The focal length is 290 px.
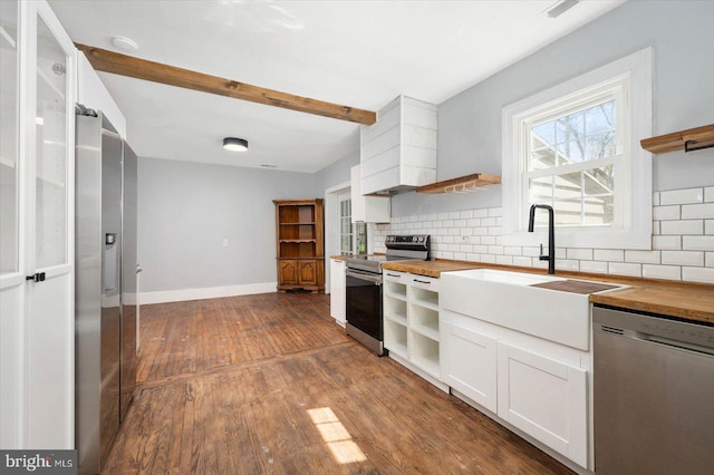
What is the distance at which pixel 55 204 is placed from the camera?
1.41 metres

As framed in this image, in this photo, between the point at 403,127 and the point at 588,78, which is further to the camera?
the point at 403,127

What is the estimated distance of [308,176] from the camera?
657 cm

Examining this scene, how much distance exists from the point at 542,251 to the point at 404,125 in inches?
69.7

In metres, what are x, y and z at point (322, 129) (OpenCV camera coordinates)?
(-0.46, -1.46, 3.95)

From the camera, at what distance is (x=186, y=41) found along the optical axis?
2.15 meters

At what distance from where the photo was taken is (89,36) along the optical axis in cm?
206

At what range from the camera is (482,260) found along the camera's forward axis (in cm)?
266

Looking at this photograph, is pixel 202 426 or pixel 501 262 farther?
pixel 501 262

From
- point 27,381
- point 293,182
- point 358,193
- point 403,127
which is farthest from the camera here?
point 293,182

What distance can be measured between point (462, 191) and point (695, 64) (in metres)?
1.55

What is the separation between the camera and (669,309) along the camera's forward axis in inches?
42.9

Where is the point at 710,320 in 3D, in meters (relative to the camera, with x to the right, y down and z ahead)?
(1.22, 0.29, 1.01)

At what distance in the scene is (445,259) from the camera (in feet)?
10.1

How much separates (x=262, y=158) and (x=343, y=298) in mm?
3169

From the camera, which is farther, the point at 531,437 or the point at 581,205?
the point at 581,205

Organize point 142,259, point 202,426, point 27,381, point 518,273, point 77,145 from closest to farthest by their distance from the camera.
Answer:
point 27,381 → point 77,145 → point 202,426 → point 518,273 → point 142,259

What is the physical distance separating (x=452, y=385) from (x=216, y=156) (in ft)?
16.6

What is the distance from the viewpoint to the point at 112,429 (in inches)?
65.4

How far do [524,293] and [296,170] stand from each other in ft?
18.0

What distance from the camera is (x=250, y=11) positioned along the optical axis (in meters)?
1.87

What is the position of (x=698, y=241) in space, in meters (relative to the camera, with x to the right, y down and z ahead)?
(1.76, 0.02, 1.50)

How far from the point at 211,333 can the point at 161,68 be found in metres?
2.85
